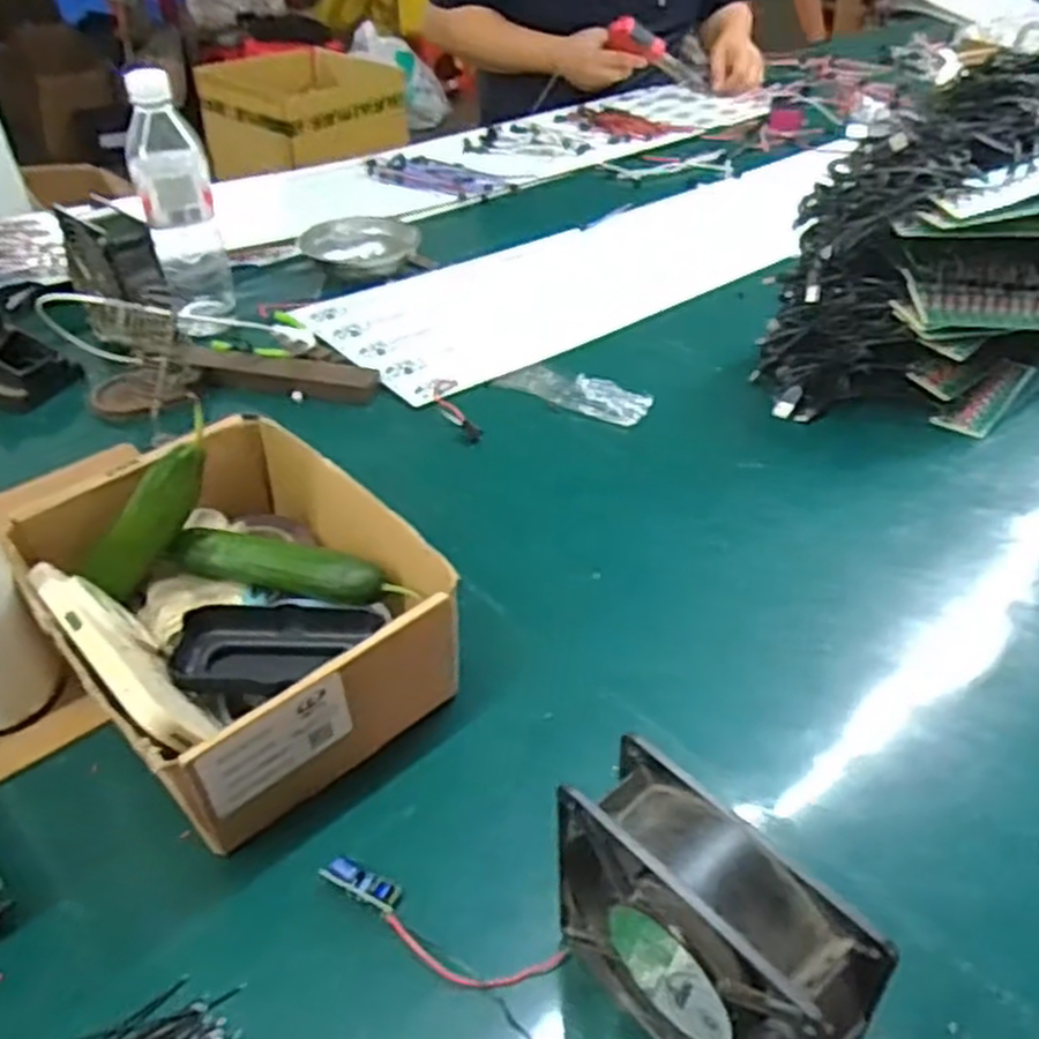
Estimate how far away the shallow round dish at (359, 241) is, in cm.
98.4
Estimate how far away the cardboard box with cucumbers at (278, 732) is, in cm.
51.6
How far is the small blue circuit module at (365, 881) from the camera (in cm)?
43.3
